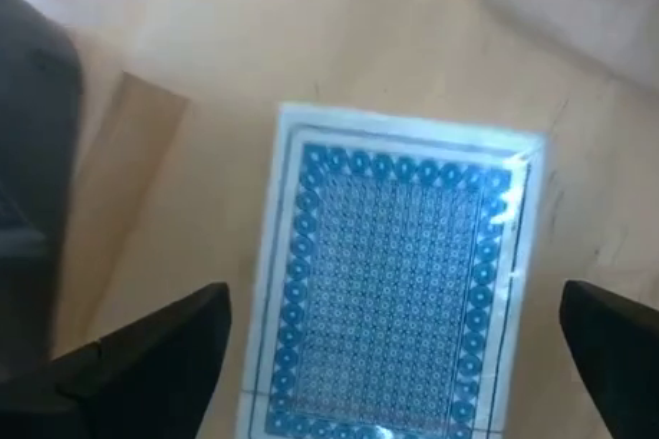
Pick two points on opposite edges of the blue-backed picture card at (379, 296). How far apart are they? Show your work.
True span: about 6.6 cm
Edges: (256, 280), (519, 316)
Span in pixels = sqrt((519 - 256)^2 + (316 - 280)^2) = 265 px
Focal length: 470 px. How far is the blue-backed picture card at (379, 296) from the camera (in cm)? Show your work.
Depth = focal length * true span / span in pixels = 470 * 6.6 / 265 = 11.7 cm
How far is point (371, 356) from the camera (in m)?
0.116
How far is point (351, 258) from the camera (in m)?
0.115
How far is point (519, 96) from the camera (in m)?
0.122
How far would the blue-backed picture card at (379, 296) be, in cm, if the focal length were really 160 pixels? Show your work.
Depth = focal length * true span / span in pixels = 160 * 6.6 / 265 = 4.0 cm
